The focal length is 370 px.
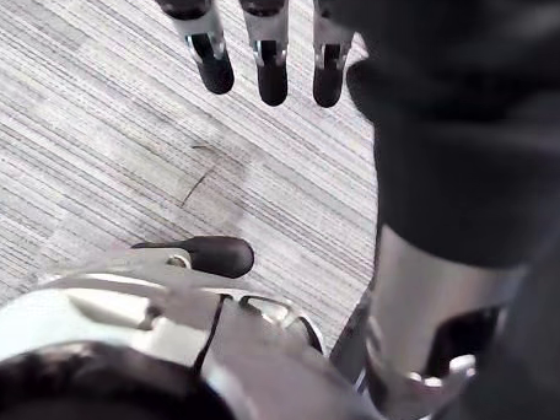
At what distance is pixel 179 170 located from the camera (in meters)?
0.584

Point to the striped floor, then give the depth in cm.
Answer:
[55,130], 56.1 cm

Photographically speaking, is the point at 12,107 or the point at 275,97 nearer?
the point at 275,97

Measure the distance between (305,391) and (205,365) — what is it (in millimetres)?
31

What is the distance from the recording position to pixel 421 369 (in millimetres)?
86

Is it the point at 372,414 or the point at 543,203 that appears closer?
the point at 543,203

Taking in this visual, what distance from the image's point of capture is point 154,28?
57.1cm

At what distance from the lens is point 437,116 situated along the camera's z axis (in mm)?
54

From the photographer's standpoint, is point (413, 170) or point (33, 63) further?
point (33, 63)

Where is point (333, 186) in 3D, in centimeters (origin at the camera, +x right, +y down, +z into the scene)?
(9.0, -4.1, 61.3)

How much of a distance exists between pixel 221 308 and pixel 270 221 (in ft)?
1.492

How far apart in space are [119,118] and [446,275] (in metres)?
0.588

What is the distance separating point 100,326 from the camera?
126 millimetres

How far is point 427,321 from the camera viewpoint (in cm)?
7.8

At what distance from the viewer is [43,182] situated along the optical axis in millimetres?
562

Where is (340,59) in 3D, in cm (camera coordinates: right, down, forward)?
(2.8, -6.8, 16.3)

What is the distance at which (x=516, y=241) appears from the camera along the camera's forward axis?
2.45 inches

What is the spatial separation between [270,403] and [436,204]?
7.5 centimetres
